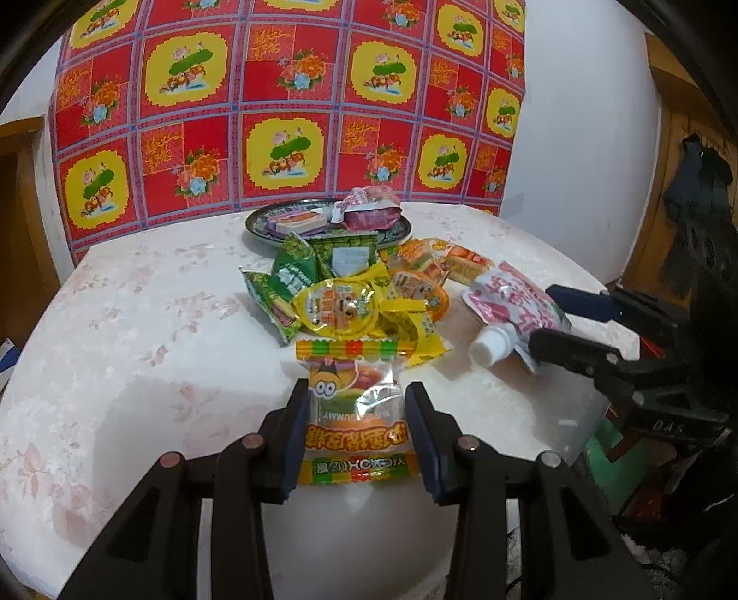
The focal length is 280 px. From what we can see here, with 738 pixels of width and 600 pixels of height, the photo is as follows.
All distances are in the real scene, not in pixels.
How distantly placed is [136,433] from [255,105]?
0.394m

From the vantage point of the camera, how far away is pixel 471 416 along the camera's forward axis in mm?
128

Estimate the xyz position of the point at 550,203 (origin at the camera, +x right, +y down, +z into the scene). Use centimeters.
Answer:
(60.0, -34.4, 67.6)

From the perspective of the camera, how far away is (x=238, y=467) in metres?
0.064

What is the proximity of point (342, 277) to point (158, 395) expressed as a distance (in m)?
0.132

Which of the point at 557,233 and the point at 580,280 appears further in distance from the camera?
the point at 557,233

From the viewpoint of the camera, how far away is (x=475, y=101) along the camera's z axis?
39.6 cm

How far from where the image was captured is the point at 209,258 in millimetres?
237

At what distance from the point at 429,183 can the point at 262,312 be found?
440 millimetres

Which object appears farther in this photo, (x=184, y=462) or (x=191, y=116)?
(x=191, y=116)

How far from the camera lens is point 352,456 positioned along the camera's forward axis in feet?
0.307

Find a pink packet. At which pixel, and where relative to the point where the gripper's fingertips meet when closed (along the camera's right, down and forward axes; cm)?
(369,213), offset (1.2, -14.2, 15.4)

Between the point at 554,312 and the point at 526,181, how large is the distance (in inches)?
25.07

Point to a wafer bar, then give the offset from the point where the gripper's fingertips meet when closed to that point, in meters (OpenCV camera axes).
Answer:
(295, 221), offset (-0.062, -0.128, 0.137)

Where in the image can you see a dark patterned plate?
[262,226]

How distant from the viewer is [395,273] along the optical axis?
0.640ft

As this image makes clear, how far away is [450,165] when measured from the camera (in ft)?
1.559

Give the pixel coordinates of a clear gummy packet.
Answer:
(355, 415)

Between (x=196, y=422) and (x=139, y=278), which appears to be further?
(x=139, y=278)

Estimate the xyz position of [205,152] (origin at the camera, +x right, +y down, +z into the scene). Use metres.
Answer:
(-0.208, -0.222, 0.299)

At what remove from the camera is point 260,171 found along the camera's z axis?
0.353m

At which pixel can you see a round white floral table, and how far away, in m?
(138,323), 0.155 m
